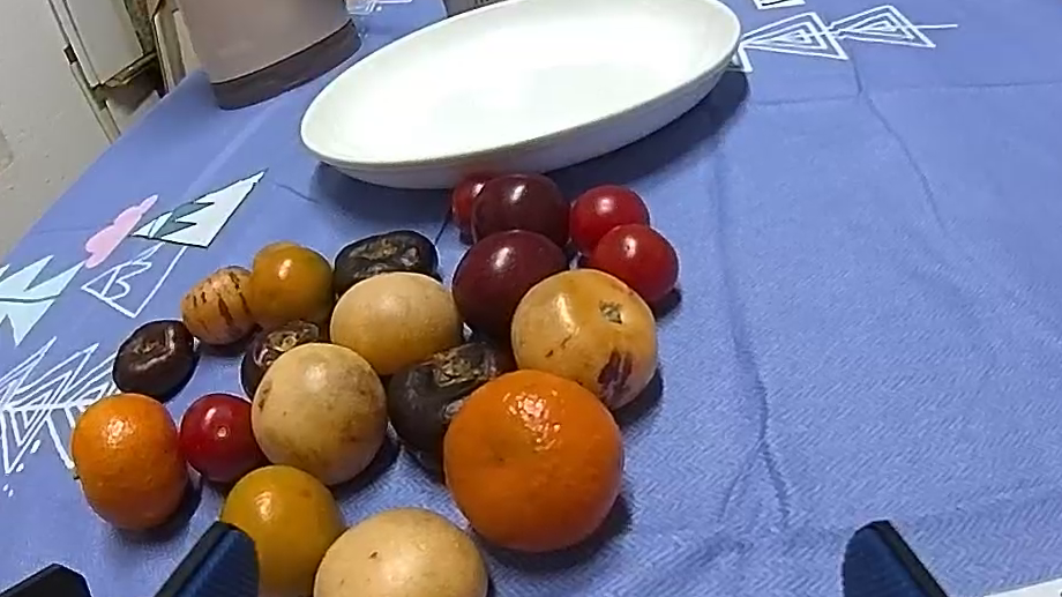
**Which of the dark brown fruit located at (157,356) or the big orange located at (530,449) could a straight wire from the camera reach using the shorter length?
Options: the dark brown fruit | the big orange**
the big orange

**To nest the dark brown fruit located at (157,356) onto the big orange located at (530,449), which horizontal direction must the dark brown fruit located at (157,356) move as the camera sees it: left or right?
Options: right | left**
right

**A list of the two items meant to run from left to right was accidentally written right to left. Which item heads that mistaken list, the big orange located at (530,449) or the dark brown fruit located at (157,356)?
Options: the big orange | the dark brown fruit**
the big orange

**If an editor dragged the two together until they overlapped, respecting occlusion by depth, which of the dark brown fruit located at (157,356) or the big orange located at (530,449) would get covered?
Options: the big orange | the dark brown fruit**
the dark brown fruit

